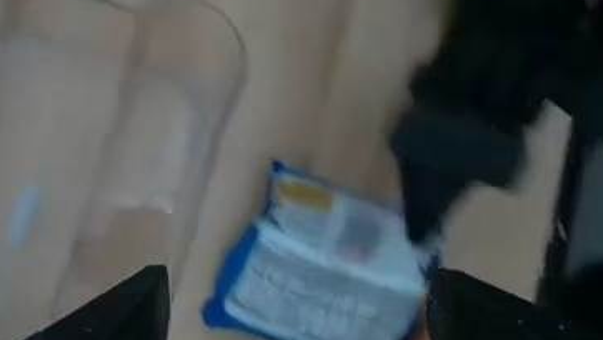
<question>The blue packet near [322, 275] is how far from the point at [147, 294] (inches)? No need to be exact. Answer in JSON.</question>
<answer>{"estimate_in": 11}</answer>
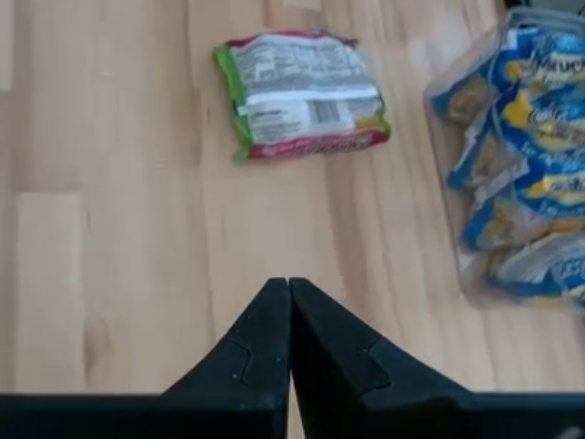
<question>The point at [49, 29] is how far from the point at [90, 319] (inches)? No need to be exact. Answer in JSON.</question>
<answer>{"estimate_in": 9}</answer>
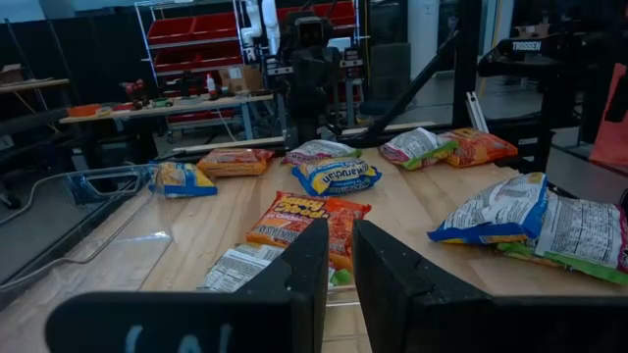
<question>The point at [459, 59] is how far from the point at [1, 138] (inches)? No need to be exact. Answer in JSON.</question>
<answer>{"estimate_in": 174}</answer>
